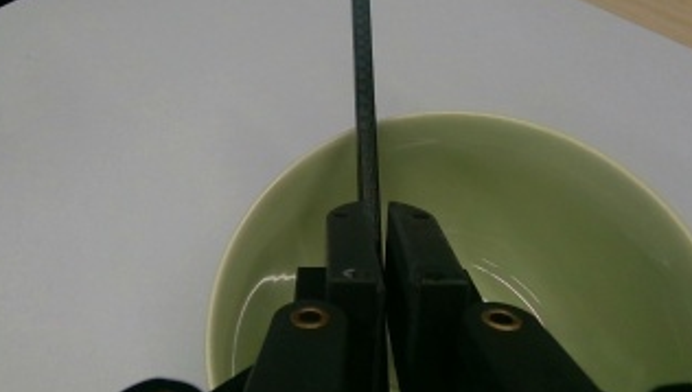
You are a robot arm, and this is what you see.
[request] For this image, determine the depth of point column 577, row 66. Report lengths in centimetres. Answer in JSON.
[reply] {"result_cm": 25.1}
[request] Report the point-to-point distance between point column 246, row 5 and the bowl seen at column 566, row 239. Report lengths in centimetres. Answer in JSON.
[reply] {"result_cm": 24.7}
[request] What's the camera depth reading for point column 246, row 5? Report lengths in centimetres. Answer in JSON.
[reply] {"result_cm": 30.7}
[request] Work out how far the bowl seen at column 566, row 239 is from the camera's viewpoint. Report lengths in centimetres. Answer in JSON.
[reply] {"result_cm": 15.0}
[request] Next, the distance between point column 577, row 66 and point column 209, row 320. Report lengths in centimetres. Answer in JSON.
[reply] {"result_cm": 22.6}
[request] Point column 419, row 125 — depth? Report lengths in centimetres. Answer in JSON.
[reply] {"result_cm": 15.1}
